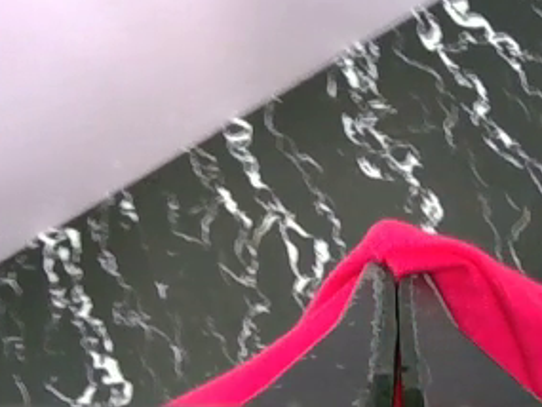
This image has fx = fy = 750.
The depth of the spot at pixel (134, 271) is 751 mm.
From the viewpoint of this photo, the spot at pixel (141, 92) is 709 mm away.
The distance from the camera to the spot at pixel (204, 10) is 659 mm.
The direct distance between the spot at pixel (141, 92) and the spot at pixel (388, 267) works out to 594 mm.
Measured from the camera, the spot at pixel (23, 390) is 742 mm away.
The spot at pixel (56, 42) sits 634 mm from the camera.
